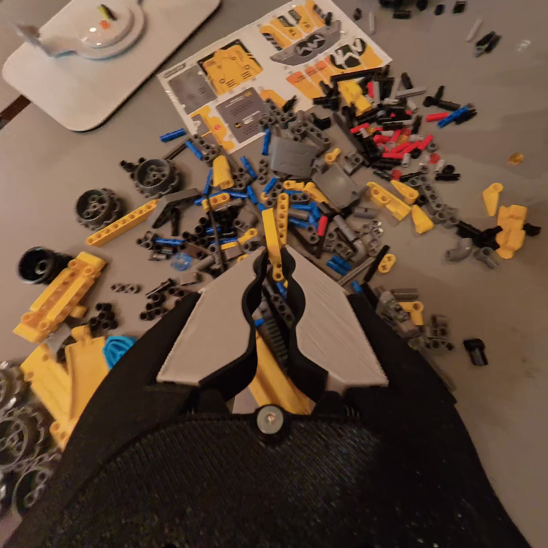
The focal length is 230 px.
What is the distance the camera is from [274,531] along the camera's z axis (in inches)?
1.49

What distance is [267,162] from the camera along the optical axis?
19.8 cm

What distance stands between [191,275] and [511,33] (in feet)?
1.143

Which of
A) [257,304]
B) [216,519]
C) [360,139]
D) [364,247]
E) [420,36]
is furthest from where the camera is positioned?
[420,36]

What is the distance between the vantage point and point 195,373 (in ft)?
0.216

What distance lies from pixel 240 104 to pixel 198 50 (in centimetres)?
9.1

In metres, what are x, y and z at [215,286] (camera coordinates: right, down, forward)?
(-0.025, 0.006, 0.100)

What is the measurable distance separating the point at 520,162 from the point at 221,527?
0.273 meters

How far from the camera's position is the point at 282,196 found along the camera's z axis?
0.608ft

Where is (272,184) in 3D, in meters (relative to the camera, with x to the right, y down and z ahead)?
(-0.002, -0.073, 0.187)

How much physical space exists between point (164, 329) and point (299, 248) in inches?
4.71

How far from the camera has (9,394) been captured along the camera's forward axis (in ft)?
0.547

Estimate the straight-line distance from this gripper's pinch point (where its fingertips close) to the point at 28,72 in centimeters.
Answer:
35.6

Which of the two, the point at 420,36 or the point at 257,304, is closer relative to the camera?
the point at 257,304

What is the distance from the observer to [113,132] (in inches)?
8.97

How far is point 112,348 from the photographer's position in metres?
0.169

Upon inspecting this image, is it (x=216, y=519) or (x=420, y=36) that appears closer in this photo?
(x=216, y=519)

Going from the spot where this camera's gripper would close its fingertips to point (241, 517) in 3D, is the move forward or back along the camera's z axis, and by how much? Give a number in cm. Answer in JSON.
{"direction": "back", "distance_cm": 11.4}

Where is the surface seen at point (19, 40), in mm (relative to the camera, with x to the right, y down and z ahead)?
(-303, -278, 274)

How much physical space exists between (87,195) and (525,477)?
1.199 feet

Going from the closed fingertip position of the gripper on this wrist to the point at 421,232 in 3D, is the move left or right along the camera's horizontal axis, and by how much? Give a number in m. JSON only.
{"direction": "right", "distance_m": 0.109}

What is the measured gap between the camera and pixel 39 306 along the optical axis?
0.173 meters

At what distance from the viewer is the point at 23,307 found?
0.638 feet

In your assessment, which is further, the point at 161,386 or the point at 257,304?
the point at 257,304

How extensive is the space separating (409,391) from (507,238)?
0.558 feet

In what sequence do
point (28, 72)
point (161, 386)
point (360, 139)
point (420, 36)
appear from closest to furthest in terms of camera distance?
1. point (161, 386)
2. point (360, 139)
3. point (420, 36)
4. point (28, 72)

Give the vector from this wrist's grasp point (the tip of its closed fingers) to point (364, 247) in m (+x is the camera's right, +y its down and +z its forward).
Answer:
(0.066, -0.005, 0.015)
